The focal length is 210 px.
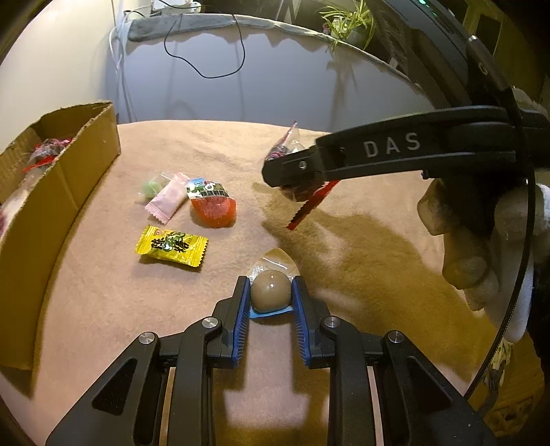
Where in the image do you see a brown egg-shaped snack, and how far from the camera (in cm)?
(270, 286), 11.1 cm

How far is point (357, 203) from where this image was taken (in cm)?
22.1

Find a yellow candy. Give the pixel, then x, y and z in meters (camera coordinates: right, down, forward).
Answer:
[171, 245], at (-0.067, 0.013, 0.131)

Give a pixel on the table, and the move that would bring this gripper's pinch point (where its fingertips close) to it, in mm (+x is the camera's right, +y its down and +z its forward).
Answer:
(344, 240), offset (66, -22, 52)

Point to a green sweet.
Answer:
(151, 187)

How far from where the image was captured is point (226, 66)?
48.7 centimetres

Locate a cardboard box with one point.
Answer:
[62, 178]

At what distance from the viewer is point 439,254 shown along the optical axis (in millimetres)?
207

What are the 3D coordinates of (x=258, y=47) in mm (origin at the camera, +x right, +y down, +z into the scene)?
(-36, -528, 453)

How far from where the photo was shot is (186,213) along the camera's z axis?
0.522ft

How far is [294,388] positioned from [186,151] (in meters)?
0.234

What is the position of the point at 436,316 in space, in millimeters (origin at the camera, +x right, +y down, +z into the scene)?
(166, 90, 150)

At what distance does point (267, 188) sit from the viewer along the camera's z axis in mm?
199

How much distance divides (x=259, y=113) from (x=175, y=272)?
0.665 metres

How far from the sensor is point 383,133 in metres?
0.059

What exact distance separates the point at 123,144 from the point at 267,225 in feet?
0.662

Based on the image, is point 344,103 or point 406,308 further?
point 344,103

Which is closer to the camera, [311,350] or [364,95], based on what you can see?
[311,350]

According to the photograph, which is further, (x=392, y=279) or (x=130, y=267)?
(x=392, y=279)

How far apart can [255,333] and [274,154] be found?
0.407ft

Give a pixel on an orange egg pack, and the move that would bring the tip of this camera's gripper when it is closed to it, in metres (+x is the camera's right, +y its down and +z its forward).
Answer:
(212, 203), offset (-0.043, -0.052, 0.021)

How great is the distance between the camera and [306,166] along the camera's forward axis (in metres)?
0.118

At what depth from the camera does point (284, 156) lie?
129mm
